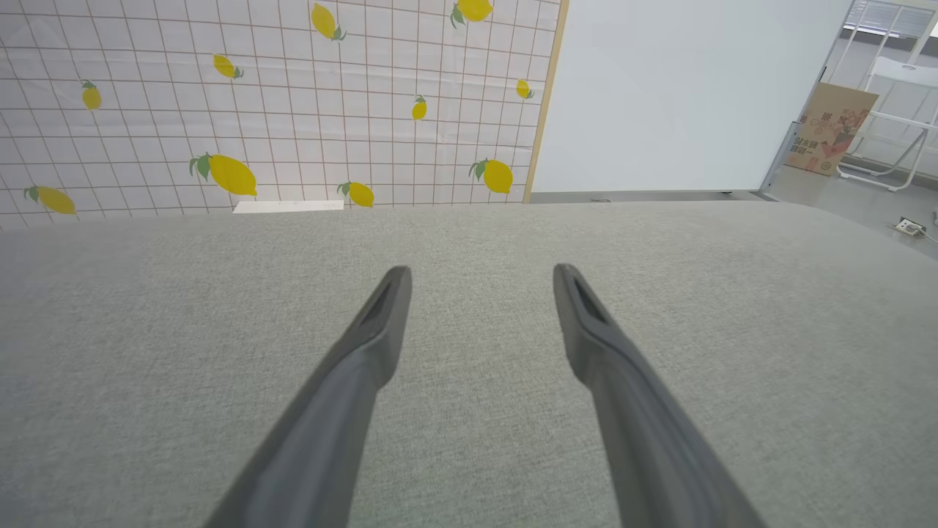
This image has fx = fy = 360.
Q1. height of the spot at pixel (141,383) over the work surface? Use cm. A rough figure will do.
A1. 0 centimetres.

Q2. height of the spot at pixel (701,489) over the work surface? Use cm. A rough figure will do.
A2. 9 centimetres.

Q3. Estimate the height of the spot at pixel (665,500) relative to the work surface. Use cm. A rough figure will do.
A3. 9 centimetres.

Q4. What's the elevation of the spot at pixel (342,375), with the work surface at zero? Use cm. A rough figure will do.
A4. 9 centimetres.

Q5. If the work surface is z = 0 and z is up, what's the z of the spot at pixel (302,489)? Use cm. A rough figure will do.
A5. 8 centimetres.

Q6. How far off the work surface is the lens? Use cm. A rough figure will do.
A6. 15 centimetres.

